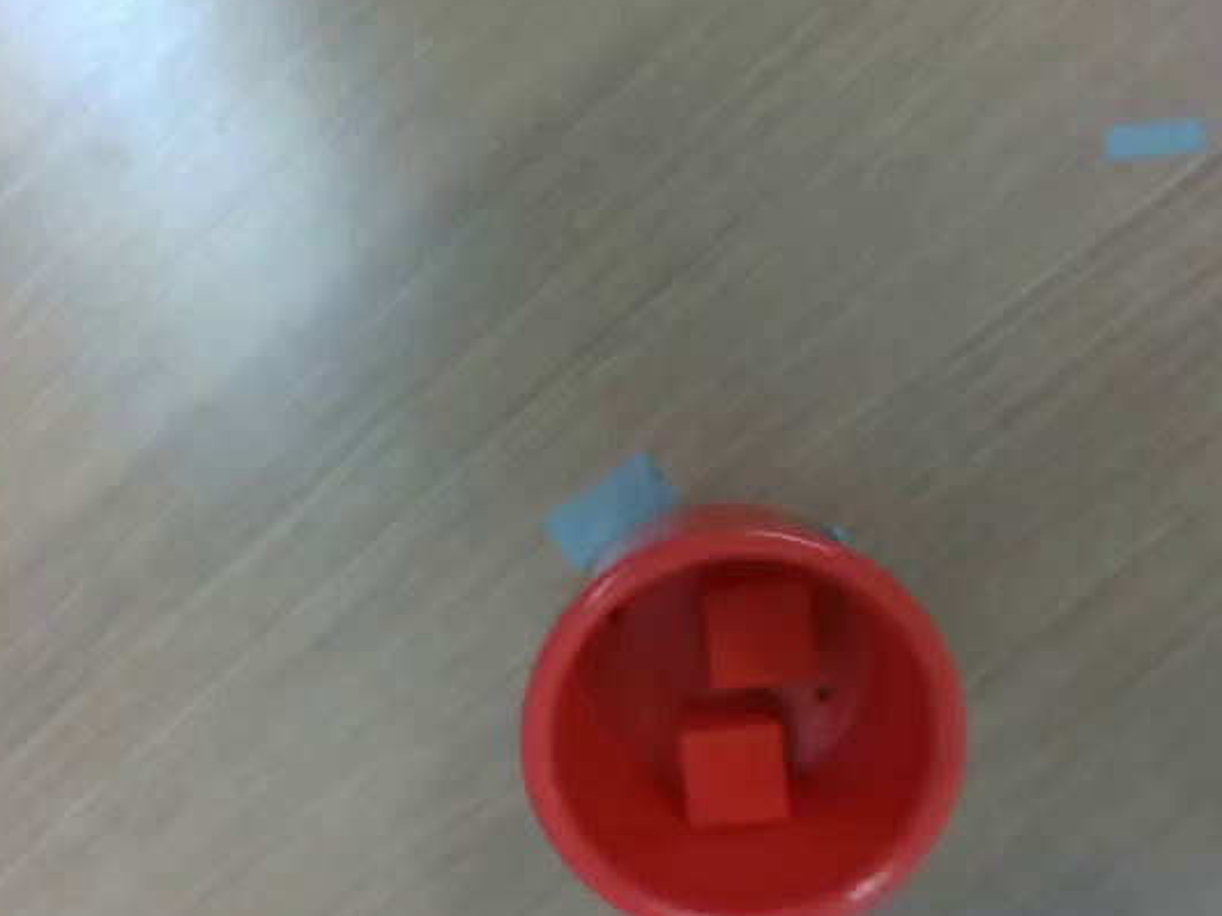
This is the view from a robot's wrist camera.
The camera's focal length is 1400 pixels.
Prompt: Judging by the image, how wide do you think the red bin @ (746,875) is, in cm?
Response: Around 9.4 centimetres, I'd say.

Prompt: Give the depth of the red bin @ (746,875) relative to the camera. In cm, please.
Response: I'd estimate 33.6 centimetres.

